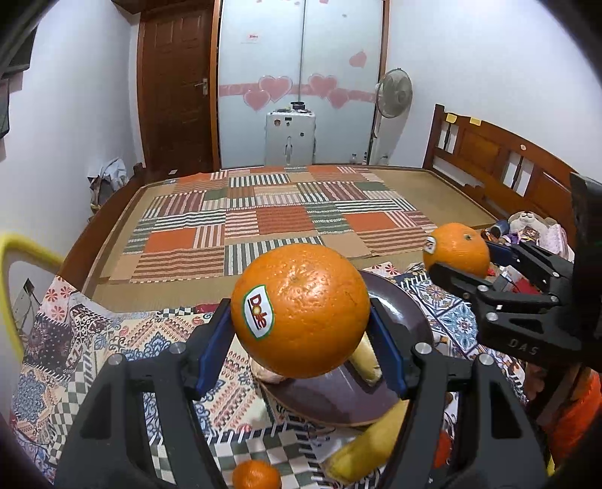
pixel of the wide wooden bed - column 112, row 210
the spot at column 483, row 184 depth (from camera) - 104.1 centimeters
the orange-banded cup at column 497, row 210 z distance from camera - no orange-banded cup in view
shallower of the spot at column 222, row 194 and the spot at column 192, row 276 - the spot at column 192, row 276
